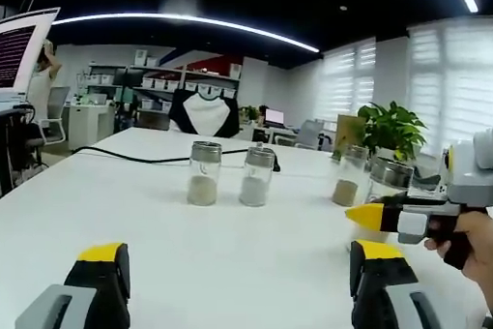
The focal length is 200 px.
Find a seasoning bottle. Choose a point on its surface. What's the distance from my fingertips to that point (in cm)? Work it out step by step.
Where the fingertips would meet: pixel (237, 235), depth ≈ 12.4 cm
Seasoning bottle: pixel (206, 158), depth ≈ 27.7 cm
Forward = object depth - fingertip depth = 27.7 - 12.4 = 15.3 cm
Right of the fingertips ≈ -4.6 cm
Down from the fingertips ≈ -4.8 cm
Total distance = sqrt(forward^2 + right^2 + down^2) = sqrt(15.3^2 + (-4.6)^2 + (-4.8)^2) = 16.7 cm
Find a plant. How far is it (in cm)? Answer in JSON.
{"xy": [392, 129], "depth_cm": 73.1}
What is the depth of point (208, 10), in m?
2.946
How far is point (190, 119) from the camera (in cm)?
119.4
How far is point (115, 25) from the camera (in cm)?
339.2
